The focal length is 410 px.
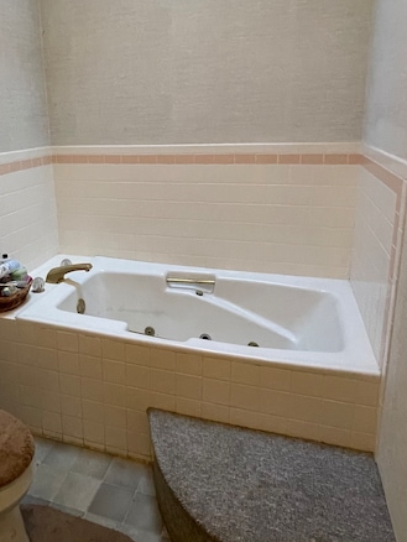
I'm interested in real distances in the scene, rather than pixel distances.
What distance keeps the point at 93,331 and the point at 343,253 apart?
125 centimetres

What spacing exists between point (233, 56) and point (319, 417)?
1.57 m

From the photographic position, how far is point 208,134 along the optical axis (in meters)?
2.01

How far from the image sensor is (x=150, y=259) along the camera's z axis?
228 cm

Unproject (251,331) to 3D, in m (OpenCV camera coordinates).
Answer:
(0.21, 0.26, 2.06)

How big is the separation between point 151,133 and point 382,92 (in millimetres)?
1056

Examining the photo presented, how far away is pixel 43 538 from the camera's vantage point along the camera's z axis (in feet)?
4.62

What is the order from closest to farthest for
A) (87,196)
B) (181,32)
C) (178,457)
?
(178,457) < (181,32) < (87,196)

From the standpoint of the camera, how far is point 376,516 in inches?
51.4

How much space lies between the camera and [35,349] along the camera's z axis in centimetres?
166

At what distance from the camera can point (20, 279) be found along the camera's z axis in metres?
1.73

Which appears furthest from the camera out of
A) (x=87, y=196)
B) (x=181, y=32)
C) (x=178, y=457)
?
(x=87, y=196)

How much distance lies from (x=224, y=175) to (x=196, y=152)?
183mm

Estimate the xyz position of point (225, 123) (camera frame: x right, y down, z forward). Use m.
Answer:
(0.10, -0.75, 1.98)

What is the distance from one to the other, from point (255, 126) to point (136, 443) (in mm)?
1507

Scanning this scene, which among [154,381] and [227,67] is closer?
[154,381]

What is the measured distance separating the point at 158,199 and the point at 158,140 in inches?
12.4

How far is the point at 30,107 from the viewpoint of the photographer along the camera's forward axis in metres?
1.92

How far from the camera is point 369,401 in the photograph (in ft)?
4.85

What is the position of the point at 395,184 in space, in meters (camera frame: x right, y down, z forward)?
(0.55, -0.27, 1.30)

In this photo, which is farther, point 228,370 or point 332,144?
point 332,144

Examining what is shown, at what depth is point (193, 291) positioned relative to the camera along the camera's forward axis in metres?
2.13

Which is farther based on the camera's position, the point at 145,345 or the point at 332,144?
the point at 332,144
